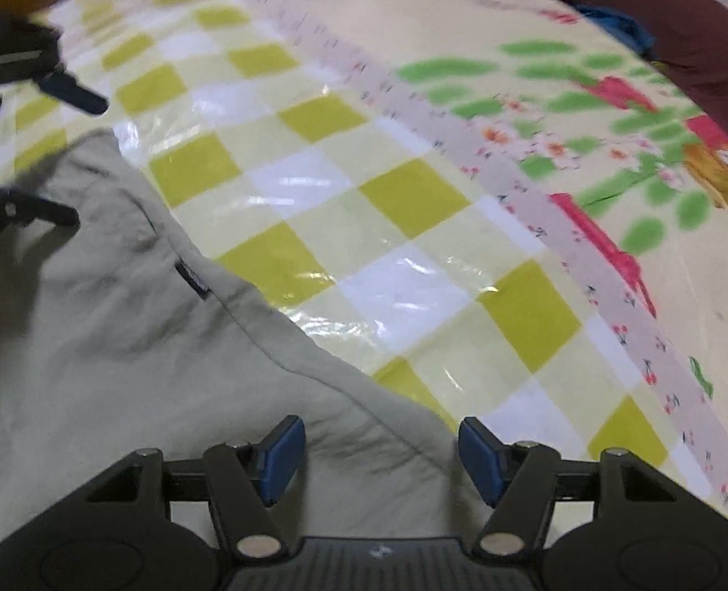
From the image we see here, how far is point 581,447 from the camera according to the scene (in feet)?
0.64

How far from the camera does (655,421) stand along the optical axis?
210mm

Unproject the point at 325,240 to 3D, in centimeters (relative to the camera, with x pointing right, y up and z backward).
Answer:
(-2.3, 3.2, -24.1)

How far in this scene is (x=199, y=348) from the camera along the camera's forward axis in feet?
0.56

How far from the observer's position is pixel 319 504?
0.479 ft

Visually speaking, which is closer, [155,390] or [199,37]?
[155,390]

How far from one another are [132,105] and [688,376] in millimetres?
483

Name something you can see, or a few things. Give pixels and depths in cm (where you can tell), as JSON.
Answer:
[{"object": "pants", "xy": [107, 315], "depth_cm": 16.8}, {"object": "blue cloth", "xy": [617, 24], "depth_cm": 100.8}, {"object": "clear plastic sheet", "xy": [329, 188]}]

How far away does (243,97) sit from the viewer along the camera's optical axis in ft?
1.00

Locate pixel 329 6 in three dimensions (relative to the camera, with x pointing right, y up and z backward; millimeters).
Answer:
(-47, 368, -429)

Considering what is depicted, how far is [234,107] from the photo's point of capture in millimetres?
299

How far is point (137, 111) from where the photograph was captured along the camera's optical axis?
274 mm

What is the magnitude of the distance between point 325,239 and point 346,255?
0.055 feet

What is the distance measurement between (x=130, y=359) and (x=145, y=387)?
0.051 feet

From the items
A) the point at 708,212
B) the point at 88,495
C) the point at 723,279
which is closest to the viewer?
the point at 88,495

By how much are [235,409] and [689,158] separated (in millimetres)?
576

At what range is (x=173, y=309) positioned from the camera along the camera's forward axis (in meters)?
0.17

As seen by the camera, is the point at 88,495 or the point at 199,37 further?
the point at 199,37
